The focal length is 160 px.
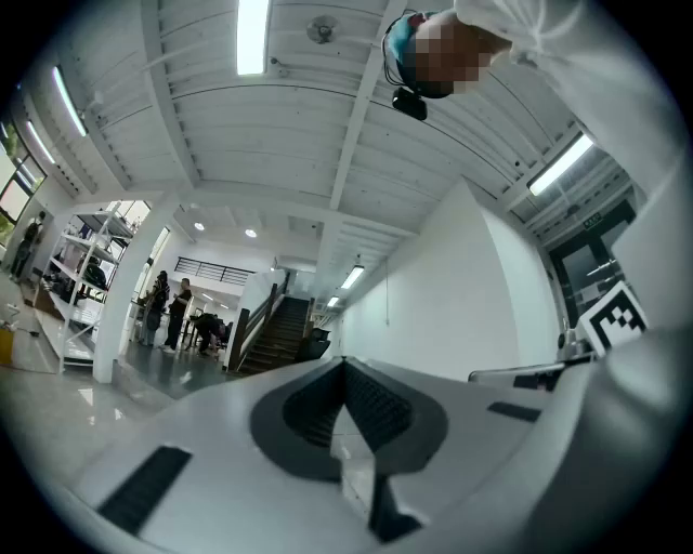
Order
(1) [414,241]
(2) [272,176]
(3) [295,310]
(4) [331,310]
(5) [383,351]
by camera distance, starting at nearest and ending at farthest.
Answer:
(2) [272,176]
(1) [414,241]
(5) [383,351]
(3) [295,310]
(4) [331,310]

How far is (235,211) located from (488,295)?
7.736 metres

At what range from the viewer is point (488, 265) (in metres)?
1.070

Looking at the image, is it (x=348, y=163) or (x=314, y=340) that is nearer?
(x=348, y=163)

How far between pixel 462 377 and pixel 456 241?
1266 millimetres

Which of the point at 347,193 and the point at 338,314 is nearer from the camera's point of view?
the point at 347,193

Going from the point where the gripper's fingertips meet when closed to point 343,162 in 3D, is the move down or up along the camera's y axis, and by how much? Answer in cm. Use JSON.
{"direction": "up", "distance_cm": 114.8}

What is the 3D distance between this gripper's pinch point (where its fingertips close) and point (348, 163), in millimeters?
1692

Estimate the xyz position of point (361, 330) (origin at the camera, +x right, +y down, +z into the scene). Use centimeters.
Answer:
(32.8, 124.1, 375.8)

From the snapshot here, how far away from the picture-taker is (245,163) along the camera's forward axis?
148.4 cm

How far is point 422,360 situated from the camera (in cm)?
161.4

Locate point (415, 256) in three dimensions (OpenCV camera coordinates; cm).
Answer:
(94.5, -29.9, 216.3)

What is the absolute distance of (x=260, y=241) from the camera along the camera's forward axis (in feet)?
21.730

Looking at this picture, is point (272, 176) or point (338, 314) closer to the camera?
point (272, 176)

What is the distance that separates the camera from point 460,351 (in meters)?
1.183

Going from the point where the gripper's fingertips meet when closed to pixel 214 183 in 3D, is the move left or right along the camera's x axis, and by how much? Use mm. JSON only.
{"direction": "left", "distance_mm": 1759}

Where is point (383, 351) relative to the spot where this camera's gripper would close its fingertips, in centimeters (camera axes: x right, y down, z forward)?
(59.0, 114.1, 239.9)

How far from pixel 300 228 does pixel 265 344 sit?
4.785 metres

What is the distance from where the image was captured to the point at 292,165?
153.1 cm

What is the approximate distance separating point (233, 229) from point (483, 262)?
8487 mm

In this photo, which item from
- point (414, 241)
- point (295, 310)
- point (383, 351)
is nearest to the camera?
point (414, 241)

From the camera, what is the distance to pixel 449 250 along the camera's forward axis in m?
1.533

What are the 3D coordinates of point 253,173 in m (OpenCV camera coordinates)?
(-1.126, -1.268, 1.615)

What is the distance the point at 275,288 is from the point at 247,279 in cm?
192.6

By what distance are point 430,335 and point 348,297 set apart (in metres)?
3.996

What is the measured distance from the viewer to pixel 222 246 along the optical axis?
616.5cm

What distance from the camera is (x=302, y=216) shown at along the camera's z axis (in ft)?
6.466
